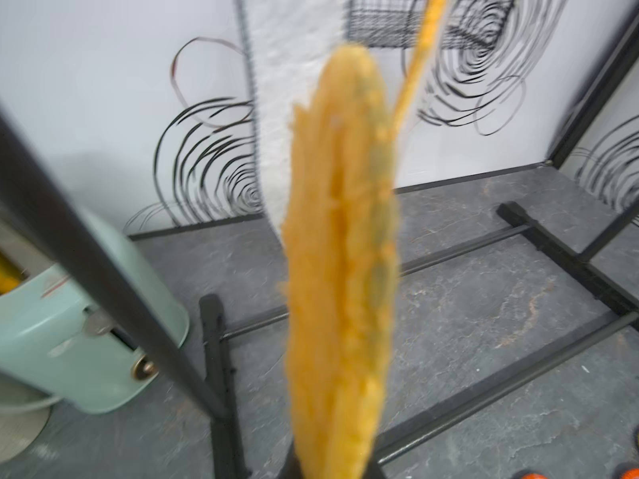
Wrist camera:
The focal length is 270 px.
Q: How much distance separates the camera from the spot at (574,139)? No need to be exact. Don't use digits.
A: Sixty-three centimetres.
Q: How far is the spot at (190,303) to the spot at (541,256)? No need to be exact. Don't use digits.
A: Sixty centimetres.
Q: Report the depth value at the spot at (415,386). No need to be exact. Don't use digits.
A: Thirty-three centimetres.
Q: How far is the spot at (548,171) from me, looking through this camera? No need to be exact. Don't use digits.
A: Sixty-three centimetres.
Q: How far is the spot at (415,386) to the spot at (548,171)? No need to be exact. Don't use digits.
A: Sixty-three centimetres.
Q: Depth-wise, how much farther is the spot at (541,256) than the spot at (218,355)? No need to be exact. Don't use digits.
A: Thirteen centimetres.
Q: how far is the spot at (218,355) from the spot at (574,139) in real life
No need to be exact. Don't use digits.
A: Eighty-nine centimetres.
